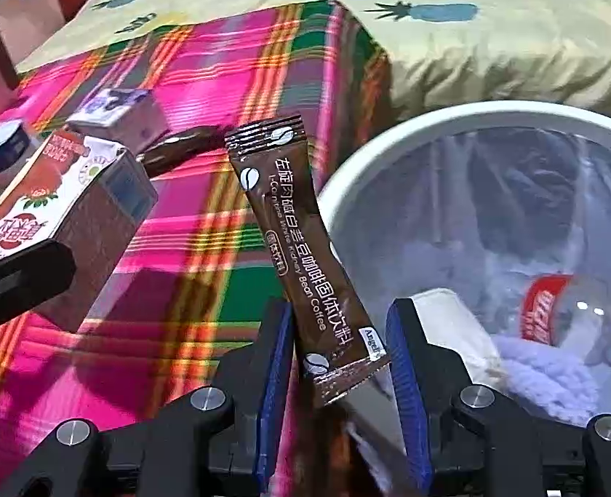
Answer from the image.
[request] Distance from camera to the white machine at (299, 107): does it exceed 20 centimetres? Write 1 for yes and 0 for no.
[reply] Not in frame
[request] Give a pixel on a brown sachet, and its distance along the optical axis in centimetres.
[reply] (305, 255), 12.8 centimetres
